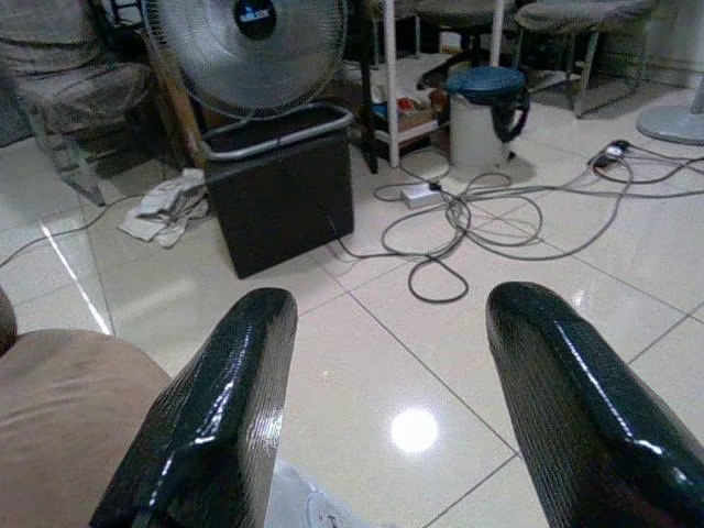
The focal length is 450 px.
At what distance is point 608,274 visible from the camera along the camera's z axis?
3.625 feet

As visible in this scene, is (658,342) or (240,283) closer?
(658,342)

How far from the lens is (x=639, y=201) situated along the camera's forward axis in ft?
4.344

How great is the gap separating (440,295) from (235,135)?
2.170 feet

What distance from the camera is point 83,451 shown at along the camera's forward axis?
1.415 feet

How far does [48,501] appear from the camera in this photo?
39.1 cm

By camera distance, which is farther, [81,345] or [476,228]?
[476,228]

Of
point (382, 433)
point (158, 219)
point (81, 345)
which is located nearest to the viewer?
point (81, 345)

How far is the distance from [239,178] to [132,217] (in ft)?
2.050

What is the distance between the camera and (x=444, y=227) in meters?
1.316

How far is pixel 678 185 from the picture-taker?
1.373m

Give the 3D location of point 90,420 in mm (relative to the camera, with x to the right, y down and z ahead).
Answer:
(-271, 162, 463)

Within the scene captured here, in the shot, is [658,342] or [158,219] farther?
[158,219]

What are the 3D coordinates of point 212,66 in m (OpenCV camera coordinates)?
(-0.323, -0.448, 1.026)

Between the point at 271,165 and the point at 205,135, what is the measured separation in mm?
238

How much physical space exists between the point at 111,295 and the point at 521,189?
125.4 centimetres

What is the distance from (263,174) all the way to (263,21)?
1.101ft

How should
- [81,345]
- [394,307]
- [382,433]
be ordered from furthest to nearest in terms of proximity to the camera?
[394,307] → [382,433] → [81,345]

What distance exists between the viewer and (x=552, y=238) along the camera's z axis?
4.045 feet

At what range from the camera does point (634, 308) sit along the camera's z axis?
39.94 inches

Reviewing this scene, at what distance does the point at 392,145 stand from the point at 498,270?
66.0 centimetres

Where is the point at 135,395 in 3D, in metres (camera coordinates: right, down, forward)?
(-0.243, 0.147, 0.500)

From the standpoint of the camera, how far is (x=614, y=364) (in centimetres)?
6.6
